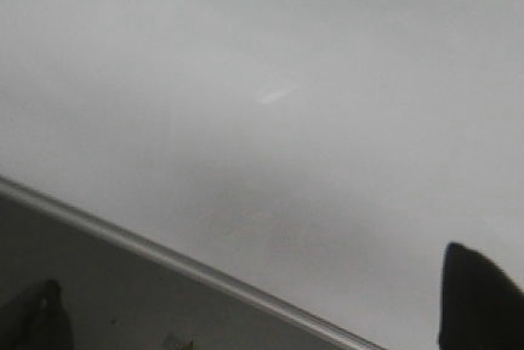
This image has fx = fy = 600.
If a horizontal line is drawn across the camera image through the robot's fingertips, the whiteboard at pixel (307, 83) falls above it.
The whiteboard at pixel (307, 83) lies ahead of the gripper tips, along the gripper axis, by 0.196 metres.
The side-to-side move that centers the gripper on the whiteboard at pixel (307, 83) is 0.025 metres to the right.
